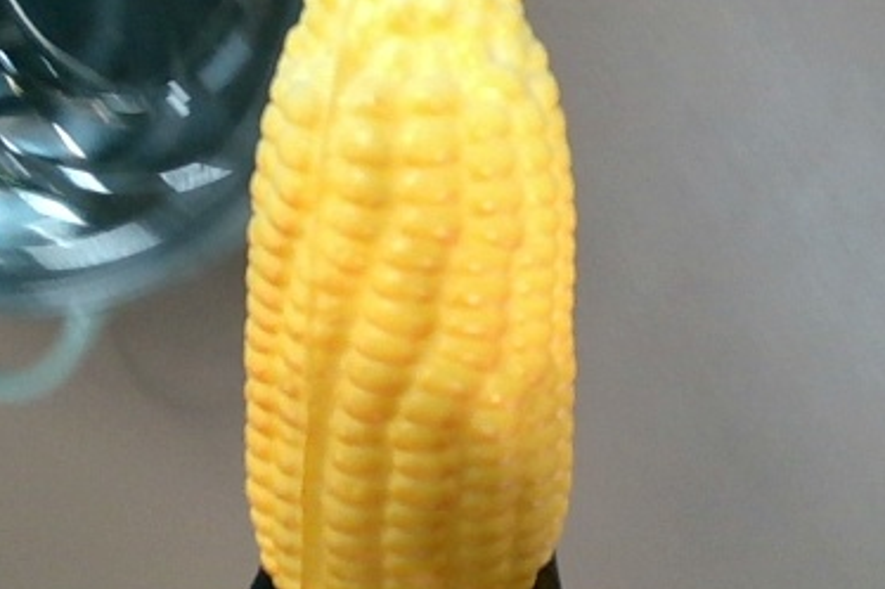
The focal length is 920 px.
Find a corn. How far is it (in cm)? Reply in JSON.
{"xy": [408, 351], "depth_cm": 10.5}
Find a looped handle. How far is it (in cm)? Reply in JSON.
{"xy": [8, 386], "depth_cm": 45.3}
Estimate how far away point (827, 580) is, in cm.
43.5
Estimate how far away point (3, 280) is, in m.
0.34
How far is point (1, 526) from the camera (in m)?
0.47
